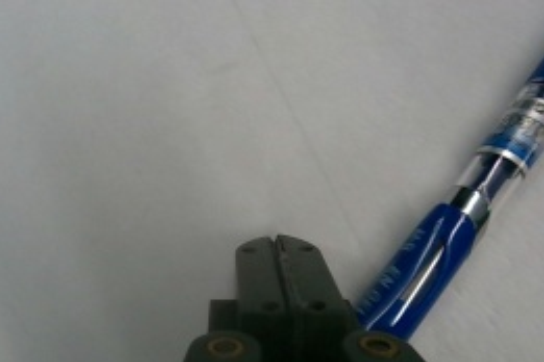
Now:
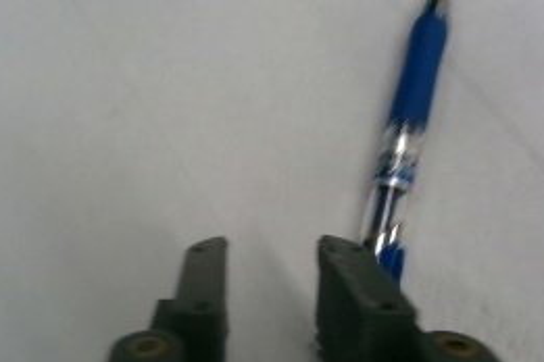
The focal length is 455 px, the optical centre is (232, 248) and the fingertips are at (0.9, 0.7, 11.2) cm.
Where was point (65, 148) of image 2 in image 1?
[158, 108]
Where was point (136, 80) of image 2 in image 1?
[260, 27]
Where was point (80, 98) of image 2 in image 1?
[183, 44]
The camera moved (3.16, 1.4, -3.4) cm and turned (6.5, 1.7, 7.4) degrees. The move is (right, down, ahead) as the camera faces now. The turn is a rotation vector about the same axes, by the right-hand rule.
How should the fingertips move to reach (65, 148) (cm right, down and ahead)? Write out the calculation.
Same point in image 1: (158, 108)
Lens distortion: small
Without the rotation = (158, 108) rotated by (-6.5, -1.7, -7.4) degrees = (132, 173)
Parallax in x = 132 - 65 = 67 px
Pixels from centre = 132 - 232 = -100 px
Depth = (focal length * move right - pixels from centre * move ahead) / parallax = (455 * 3.16 - (-100) * (-3.4)) / 67 = (1437.8 - 340) / 67 = 1097.8 / 67 = 16.4 cm
Right of the camera = (x - centre x) * depth / focal length = (65 - 232) * 16.4 / 455 = -6.0 cm
Down from the camera = (y - centre y) * depth / focal length = (148 - 248) * 16.4 / 455 = -3.6 cm
Offset = (right, down, depth) - fingertips = (-6.0, -3.6, 16.4) - (0.9, 0.7, 11.2) = (-6.9, -4.3, 5.2) cm
Between the fingers? no
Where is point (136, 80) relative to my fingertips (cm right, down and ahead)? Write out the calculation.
Same point in image 1: (260, 27)
Lens distortion: small
Without the rotation = (260, 27) rotated by (-6.5, -1.7, -7.4) degrees = (221, 87)
Parallax in x = 221 - 136 = 85 px
Pixels from centre = 221 - 232 = -11 px
Depth = (focal length * move right - pixels from centre * move ahead) / parallax = (455 * 3.16 - (-11) * (-3.4)) / 85 = (1437.8 - 37.4) / 85 = 1400.4 / 85 = 16.5 cm
Right of the camera = (x - centre x) * depth / focal length = (136 - 232) * 16.5 / 455 = -3.5 cm
Down from the camera = (y - centre y) * depth / focal length = (80 - 248) * 16.5 / 455 = -6.1 cm
Offset = (right, down, depth) - fingertips = (-3.5, -6.1, 16.5) - (0.9, 0.7, 11.2) = (-4.4, -6.8, 5.3) cm
Between the fingers? no
